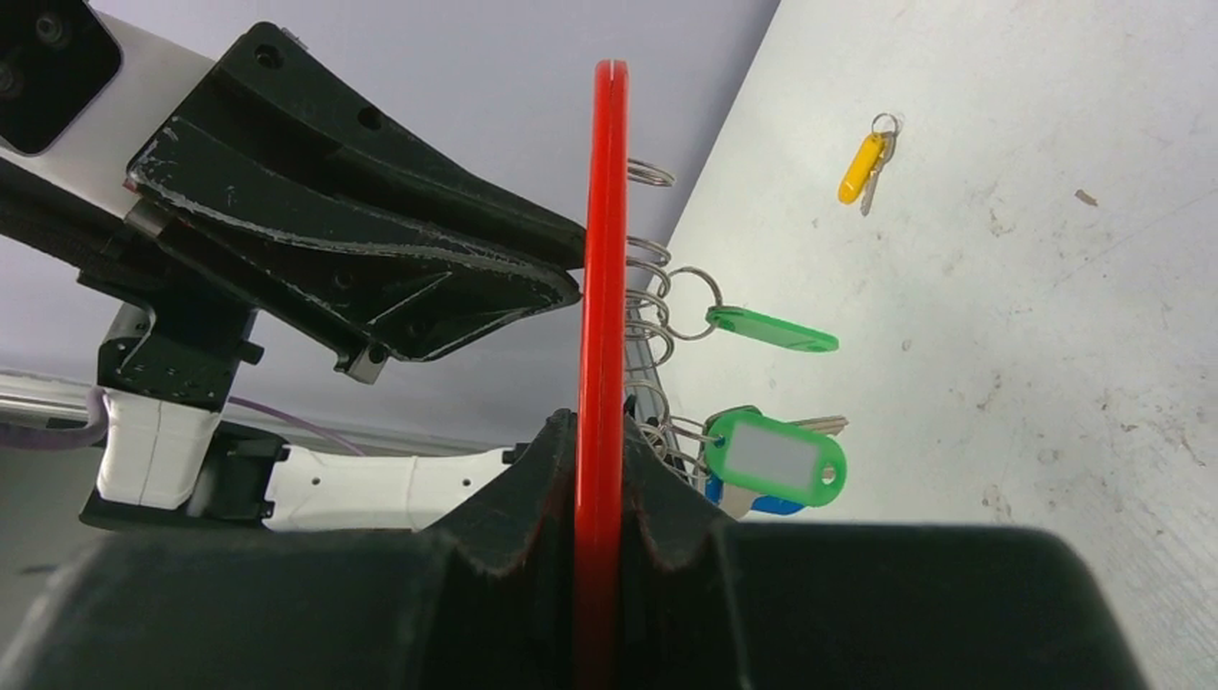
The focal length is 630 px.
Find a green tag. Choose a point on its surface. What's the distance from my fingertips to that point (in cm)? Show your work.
Where the fingertips would meet: pixel (591, 420), depth ~ 14.9 cm
Green tag: pixel (776, 459), depth ~ 18.1 cm
Ahead = object depth - fingertip depth = 18.1 - 14.9 = 3.2 cm
Right of the fingertips ~ 5.3 cm
Down from the fingertips ~ 1.5 cm
Distance = sqrt(ahead**2 + right**2 + down**2) = sqrt(3.2**2 + 5.3**2 + 1.5**2) = 6.4 cm
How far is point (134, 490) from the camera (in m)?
0.430
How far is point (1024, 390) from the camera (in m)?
0.277
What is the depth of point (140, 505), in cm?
44.4
